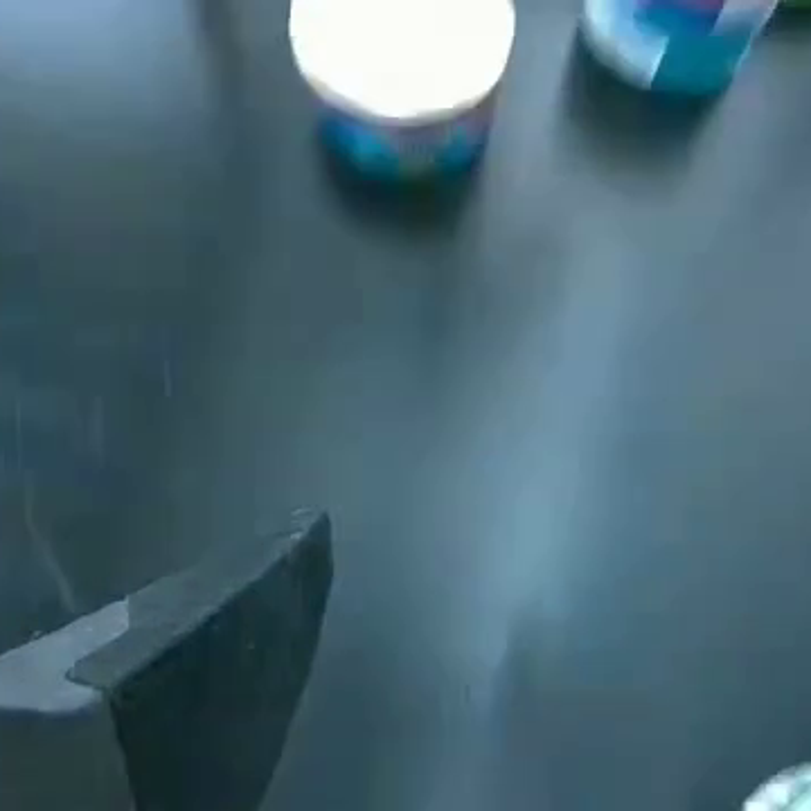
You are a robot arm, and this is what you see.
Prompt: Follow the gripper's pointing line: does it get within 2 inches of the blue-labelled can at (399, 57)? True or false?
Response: false

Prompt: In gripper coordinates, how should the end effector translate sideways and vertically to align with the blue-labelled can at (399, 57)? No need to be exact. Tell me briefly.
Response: Move 6 centimeters left and 9 centimeters up.

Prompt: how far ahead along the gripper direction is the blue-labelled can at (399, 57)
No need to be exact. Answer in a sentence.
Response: Along the gripper's pointing direction, the blue-labelled can at (399, 57) lies ahead of the fingertips by 22 centimeters.

